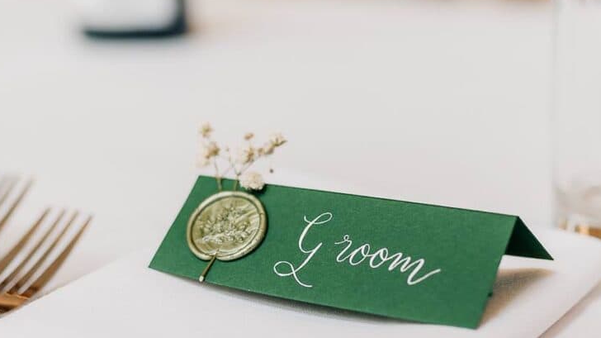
What's the as-the-crow-flies distance from the green place card at <361, 252> to the white flower arrangement at <238, 158> in mm? Return JSON.
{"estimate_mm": 75}
Give me the depth of the white flower arrangement at <238, 158>. Give it in mm. Return JSON.
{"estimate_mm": 504}
Please verify whether the lens is less than 200 mm from the green place card at <361, 252>. Return JSON.
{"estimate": false}
Depth of the spot at pixel <259, 279> from the viewer in mm? Return JSON.
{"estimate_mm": 443}
For this image, determine the depth of the spot at pixel <562, 307>. Give it in mm. Return JSON.
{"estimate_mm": 445}
Camera-to-spot at pixel <455, 256> range in mm? Return JSON.
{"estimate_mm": 431}
Not the pixel distance, the real one: how far is the spot at pixel <455, 256> from the spot at pixel <442, 283> in mm? Return JSON.
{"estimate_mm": 9}
